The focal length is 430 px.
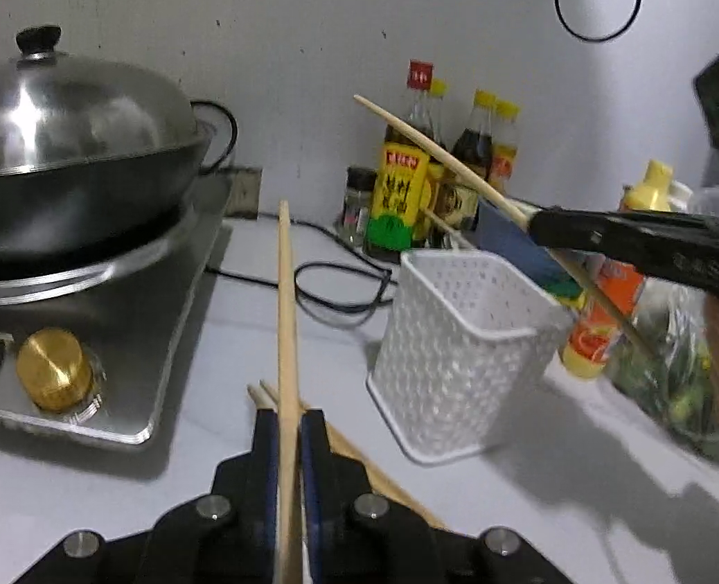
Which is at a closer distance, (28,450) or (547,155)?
(28,450)

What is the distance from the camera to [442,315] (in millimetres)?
254

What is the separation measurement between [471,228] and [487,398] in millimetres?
378

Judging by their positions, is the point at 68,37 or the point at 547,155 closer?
the point at 68,37

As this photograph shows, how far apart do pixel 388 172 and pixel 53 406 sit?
0.44 meters

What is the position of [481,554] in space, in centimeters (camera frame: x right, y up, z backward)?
(2.5, -4.8, -6.7)

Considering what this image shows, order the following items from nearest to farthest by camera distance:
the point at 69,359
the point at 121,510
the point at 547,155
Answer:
the point at 69,359
the point at 121,510
the point at 547,155

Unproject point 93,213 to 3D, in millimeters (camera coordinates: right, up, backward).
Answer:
(-166, 53, -228)

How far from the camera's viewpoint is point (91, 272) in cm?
24.8

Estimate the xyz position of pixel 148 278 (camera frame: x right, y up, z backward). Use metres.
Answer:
(-0.147, 0.010, -0.273)

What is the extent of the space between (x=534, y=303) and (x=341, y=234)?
33.8 cm

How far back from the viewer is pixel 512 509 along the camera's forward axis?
0.856 feet

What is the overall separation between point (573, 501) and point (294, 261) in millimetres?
404

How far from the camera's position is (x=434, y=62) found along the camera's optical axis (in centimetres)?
55.6

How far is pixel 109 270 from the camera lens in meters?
0.26

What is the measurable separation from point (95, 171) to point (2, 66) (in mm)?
156

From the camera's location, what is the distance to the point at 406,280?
28.9 centimetres

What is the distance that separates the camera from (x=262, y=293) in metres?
0.44

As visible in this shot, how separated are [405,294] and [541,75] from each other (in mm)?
534

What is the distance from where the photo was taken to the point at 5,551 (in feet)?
0.47

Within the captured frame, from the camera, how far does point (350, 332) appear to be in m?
0.41

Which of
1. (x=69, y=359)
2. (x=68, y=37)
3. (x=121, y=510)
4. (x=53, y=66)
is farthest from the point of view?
(x=68, y=37)

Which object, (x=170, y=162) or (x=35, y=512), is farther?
(x=170, y=162)
